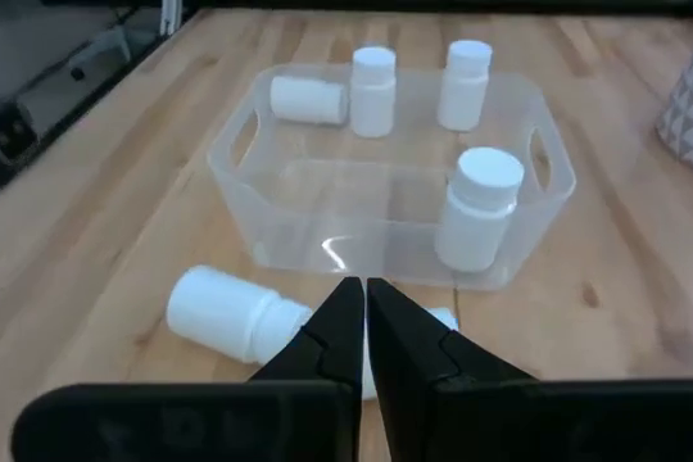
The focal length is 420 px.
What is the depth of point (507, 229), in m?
0.231
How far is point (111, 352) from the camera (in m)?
0.236
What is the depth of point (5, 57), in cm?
263.4
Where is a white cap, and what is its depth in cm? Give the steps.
Location: (374, 59)
Edges: (353, 65), (394, 65)
Apparent span = 394 − 353 = 41 px
Real span ≈ 3.4 cm
Depth = focal length × real span ÷ apparent span = 420 × 3.4 ÷ 41 = 34.8 cm
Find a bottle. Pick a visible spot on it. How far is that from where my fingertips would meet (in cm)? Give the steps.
Where the fingertips would meet: at (373, 299), depth ≈ 10.9 cm
Bottle: at (487, 179), depth ≈ 22.2 cm
Ahead = object depth − fingertip depth = 22.2 − 10.9 = 11.3 cm
Right of the fingertips ≈ 7.2 cm
Down from the fingertips ≈ -4.5 cm
Distance = √(ahead² + right² + down²) = √(11.3² + 7.2² + (-4.5)²) = 14.1 cm
